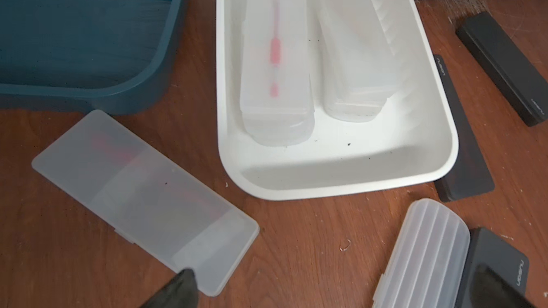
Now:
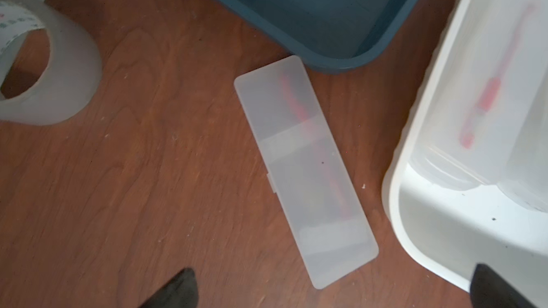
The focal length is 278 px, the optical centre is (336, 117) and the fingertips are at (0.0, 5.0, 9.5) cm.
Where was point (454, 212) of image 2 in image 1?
[317, 159]
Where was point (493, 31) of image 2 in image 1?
[256, 9]
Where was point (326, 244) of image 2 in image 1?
[205, 252]
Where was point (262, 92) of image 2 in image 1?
[70, 157]
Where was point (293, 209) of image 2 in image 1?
[158, 244]
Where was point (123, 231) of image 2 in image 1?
out of view
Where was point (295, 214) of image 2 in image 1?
[162, 247]
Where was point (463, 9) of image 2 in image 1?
[219, 3]
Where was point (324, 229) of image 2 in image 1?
[198, 240]
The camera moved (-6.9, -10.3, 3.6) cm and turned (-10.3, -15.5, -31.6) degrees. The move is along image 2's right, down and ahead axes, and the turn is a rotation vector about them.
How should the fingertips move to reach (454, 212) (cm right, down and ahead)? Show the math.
Match in image 1: (317, 159)
Lens distortion: small
With the camera's turn undone = (317, 159) rotated by (10.3, 15.5, 31.6) degrees = (383, 115)
Disparity in y = 115 - 212 = -97 px
Pixels from centre = 115 - 117 = -2 px
Depth = (focal length · move down - pixels from centre · move ahead) / disparity = (278 · (-10.3) - (-2) · 3.6) / (-97) = (-2863.4 - (-7.2)) / (-97) = -2856.2 / (-97) = 29.4 cm
Right of the camera ≈ 12.4 cm
Down from the camera ≈ 9.5 cm
Offset = (right, down, depth) - fingertips = (12.4, 9.5, 29.4) - (0.0, 5.0, 9.5) = (12.4, 4.5, 19.9) cm
Would the fingertips close on that exact spot? no
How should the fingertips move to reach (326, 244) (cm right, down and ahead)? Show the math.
Match in image 1: (205, 252)
Lens distortion: small
With the camera's turn undone = (205, 252) rotated by (10.3, 15.5, 31.6) degrees = (259, 131)
Disparity in y = 131 - 244 = -113 px
Pixels from centre = 131 - 117 = 14 px
Depth = (focal length · move down - pixels from centre · move ahead) / disparity = (278 · (-10.3) - 14 · 3.6) / (-113) = (-2863.4 - 50.4) / (-113) = -2913.8 / (-113) = 25.8 cm
Right of the camera ≈ -1.0 cm
Down from the camera ≈ 11.0 cm
Offset = (right, down, depth) - fingertips = (-1.0, 11.0, 25.8) - (0.0, 5.0, 9.5) = (-1.0, 6.0, 16.3) cm
Would the fingertips close on that exact spot? no
